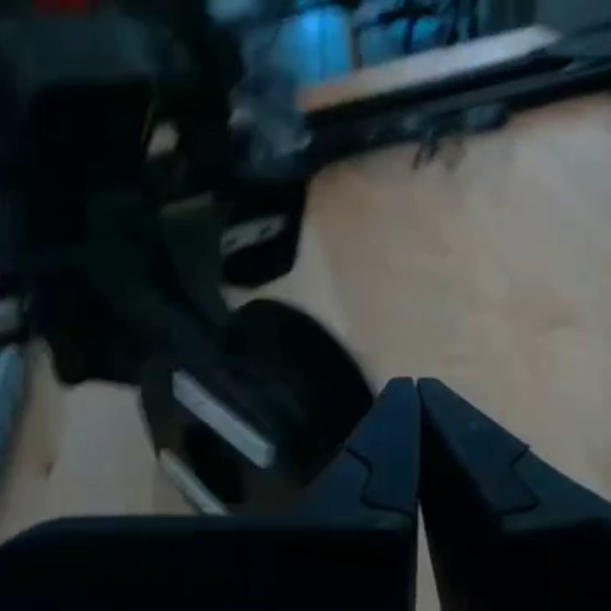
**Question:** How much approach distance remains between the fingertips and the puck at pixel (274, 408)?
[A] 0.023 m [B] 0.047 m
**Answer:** [A] 0.023 m

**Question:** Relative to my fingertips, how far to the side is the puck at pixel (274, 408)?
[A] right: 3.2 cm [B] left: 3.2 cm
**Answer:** [B] left: 3.2 cm

